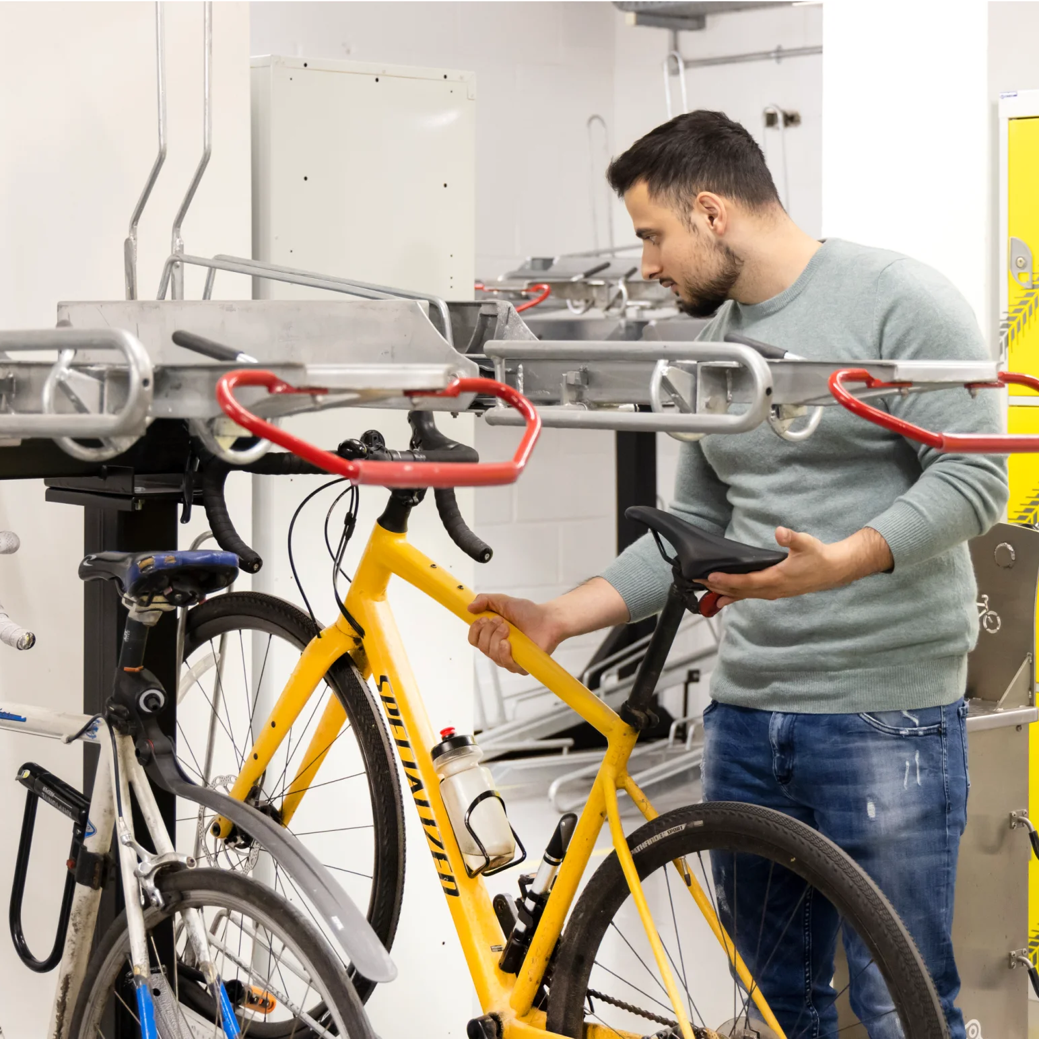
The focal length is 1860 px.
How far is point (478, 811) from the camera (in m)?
2.21
